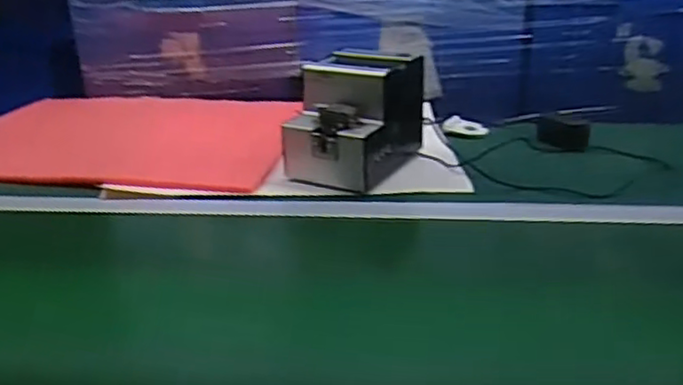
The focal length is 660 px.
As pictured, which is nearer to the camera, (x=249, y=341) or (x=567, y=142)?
(x=567, y=142)

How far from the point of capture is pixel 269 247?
4.109 ft

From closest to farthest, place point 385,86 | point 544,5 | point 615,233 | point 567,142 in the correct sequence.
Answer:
1. point 385,86
2. point 567,142
3. point 544,5
4. point 615,233

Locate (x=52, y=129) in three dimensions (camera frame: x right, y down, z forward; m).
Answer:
(-0.477, -0.104, 1.095)

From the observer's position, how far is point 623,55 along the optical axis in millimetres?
1179

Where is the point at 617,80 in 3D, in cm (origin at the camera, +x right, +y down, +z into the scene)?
(49.9, -20.2, 119.8)

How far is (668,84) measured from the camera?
1.193 m

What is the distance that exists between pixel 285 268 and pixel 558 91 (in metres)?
0.597

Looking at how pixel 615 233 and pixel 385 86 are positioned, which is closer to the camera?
pixel 385 86

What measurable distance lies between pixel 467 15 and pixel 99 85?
0.693m

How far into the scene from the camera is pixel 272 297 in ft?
4.081

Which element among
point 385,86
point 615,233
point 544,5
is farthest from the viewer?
point 615,233

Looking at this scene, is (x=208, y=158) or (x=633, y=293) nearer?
(x=208, y=158)

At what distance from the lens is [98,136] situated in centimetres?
111.9

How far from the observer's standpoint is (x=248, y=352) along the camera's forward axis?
1223 mm

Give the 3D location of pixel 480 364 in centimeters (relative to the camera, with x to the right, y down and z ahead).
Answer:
(24.3, 30.1, 116.4)

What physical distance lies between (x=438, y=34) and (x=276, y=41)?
0.292 m

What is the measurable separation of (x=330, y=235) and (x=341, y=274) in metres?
0.075

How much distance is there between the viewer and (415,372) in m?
1.181

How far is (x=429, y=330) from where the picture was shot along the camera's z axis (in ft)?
3.890

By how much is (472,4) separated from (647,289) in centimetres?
66.8

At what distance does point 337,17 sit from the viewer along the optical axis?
1189mm

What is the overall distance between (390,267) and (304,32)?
1.489ft
